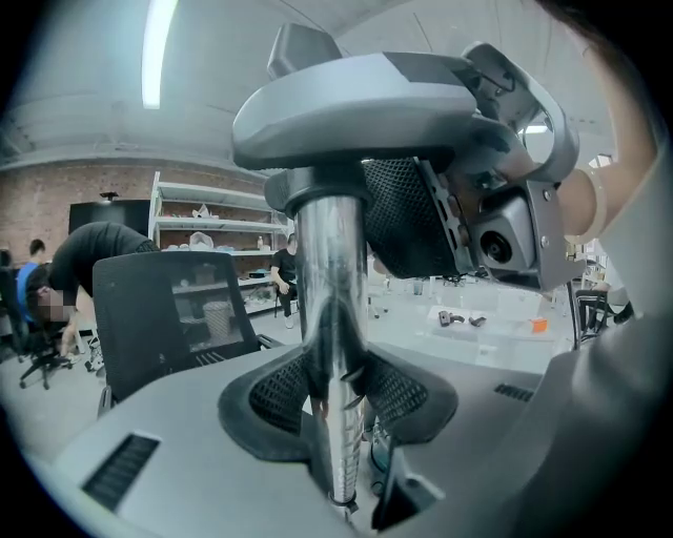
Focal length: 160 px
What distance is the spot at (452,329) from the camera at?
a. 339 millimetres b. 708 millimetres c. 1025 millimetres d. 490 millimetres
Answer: c. 1025 millimetres
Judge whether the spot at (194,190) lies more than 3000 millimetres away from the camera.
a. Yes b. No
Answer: b. No
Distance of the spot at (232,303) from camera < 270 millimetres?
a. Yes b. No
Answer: b. No
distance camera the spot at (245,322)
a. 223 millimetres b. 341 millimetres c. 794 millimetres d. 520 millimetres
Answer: d. 520 millimetres
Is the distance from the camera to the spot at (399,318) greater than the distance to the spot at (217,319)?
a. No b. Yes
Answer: b. Yes
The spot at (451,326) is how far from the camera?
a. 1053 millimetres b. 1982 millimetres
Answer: a. 1053 millimetres
